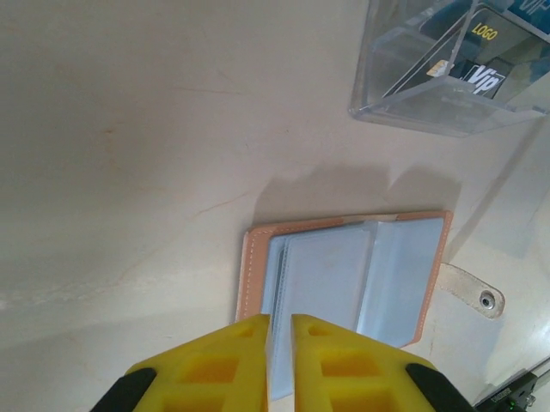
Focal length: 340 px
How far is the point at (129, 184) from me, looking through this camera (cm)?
12.1
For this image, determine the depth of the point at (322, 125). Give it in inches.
6.2
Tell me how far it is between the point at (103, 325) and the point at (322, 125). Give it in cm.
12.6
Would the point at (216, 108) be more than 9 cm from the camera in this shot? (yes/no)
yes
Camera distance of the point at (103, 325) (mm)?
131
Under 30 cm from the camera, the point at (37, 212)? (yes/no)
yes
